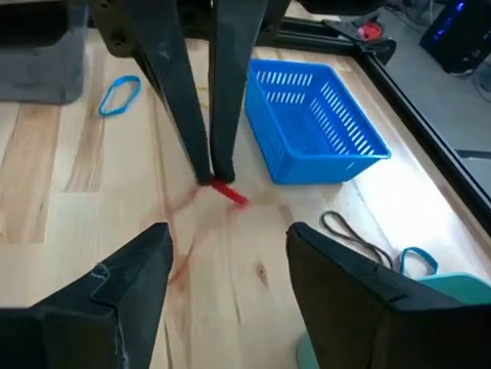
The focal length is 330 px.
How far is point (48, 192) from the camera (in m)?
0.282
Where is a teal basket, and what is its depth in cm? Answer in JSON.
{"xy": [462, 286], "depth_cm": 24.3}
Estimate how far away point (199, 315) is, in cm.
24.4
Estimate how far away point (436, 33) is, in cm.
277.8
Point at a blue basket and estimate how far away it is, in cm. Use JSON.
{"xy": [319, 139], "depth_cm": 39.8}
